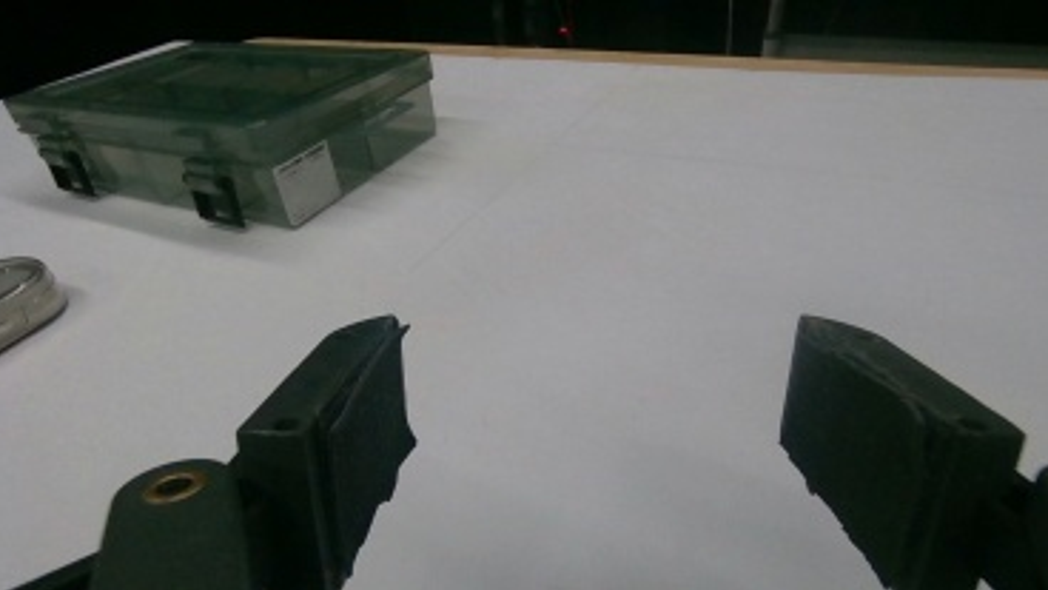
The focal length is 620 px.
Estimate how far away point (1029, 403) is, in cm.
17.9
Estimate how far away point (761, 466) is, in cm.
16.9
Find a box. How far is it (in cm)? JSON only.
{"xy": [237, 132], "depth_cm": 26.3}
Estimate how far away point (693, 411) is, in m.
0.186
